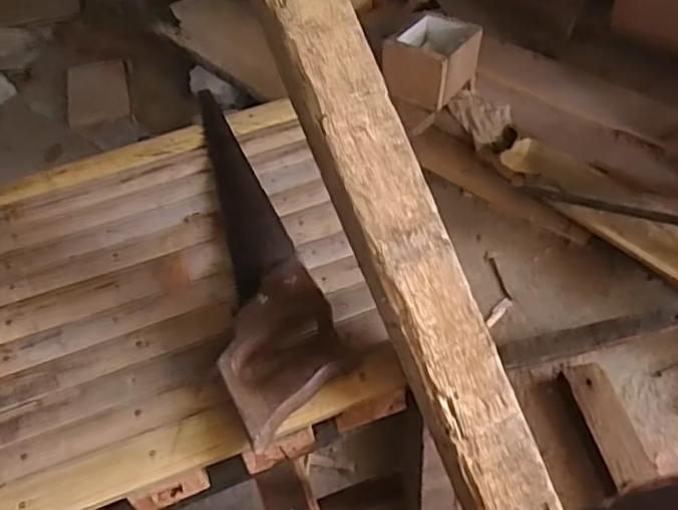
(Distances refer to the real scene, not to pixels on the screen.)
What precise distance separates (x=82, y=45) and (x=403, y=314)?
4.695 ft

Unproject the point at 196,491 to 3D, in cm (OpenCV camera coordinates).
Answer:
(-10.3, 17.1, 46.3)

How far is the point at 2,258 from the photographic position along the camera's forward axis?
1.915 feet

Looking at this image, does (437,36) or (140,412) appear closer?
(140,412)

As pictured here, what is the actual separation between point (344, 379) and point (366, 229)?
0.375ft

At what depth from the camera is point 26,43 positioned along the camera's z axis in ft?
5.277

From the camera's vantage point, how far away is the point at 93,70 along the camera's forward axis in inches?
58.51

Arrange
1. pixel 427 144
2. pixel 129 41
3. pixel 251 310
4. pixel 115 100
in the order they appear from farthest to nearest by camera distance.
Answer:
pixel 129 41 > pixel 115 100 > pixel 427 144 > pixel 251 310

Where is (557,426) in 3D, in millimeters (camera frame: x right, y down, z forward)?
(287, 225, 843)

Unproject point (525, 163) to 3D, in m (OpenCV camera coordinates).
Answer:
(0.321, -0.158, 1.106)

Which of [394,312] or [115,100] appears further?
[115,100]

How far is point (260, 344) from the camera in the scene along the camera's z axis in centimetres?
47.3

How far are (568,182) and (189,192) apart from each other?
2.211ft

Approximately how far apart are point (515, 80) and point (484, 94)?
63 millimetres

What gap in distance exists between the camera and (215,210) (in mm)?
603

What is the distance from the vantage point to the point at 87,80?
1460mm

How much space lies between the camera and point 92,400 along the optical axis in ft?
1.567

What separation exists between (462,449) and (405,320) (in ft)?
0.310

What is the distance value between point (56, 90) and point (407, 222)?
127.1cm

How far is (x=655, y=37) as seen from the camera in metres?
1.217

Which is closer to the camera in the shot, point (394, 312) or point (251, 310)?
point (394, 312)

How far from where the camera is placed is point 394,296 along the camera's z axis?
0.431 meters

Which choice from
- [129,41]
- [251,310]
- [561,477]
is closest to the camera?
[251,310]
